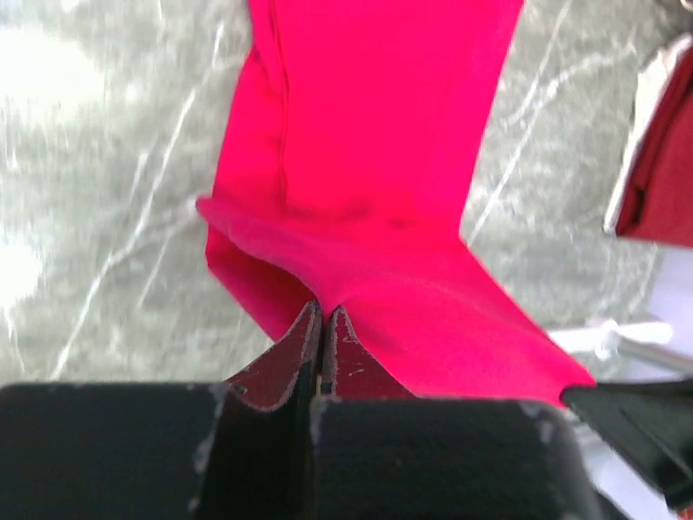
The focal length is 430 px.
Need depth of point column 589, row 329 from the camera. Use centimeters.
Roughly 56.7 cm.
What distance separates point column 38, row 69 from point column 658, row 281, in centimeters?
Around 84.4 cm.
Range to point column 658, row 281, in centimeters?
About 69.6 cm from the camera.
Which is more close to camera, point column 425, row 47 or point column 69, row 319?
Point column 69, row 319 is nearer.
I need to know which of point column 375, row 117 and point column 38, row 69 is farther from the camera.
Farther: point column 375, row 117
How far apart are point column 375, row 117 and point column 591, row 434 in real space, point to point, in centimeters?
I get 66.2 cm.
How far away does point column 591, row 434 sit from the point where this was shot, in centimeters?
Looks like 69.5 cm.
